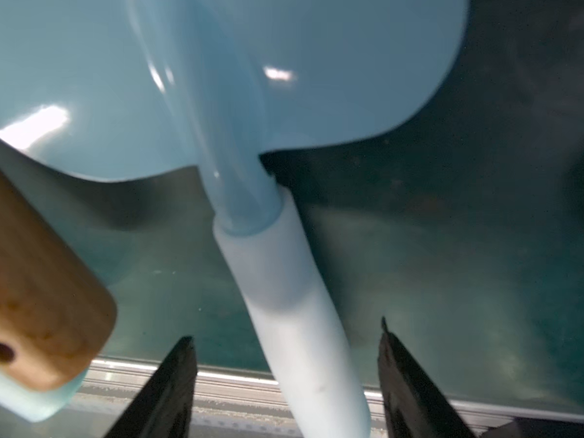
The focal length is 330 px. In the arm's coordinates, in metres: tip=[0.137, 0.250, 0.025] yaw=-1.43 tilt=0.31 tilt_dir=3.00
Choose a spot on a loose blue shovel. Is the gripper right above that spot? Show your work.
Loose blue shovel: pixel (218, 25)
Spot straight below the gripper: (297, 365)
Error right in the image ≈ -0.016 m
Error up in the image ≈ 0.082 m
Image right, in the arm's axes = (cos(yaw), sin(yaw)) = (cos(-1.43), sin(-1.43)) = (0.140, -0.990)
Image up, in the arm's axes = (-sin(yaw), cos(yaw)) = (0.990, 0.140)
Move = error right · image right + error up · image up = -0.016 · (0.140, -0.990) + 0.082 · (0.990, 0.140) = (0.079, 0.027) m
Goal = tip + move = (0.137, 0.250) + (0.079, 0.027) = (0.216, 0.277) m
Distance to move = √(0.079² + 0.027²) = 0.083 m
Lined up (within 0.02 m)? 0.083 ≥ 0.02, so no
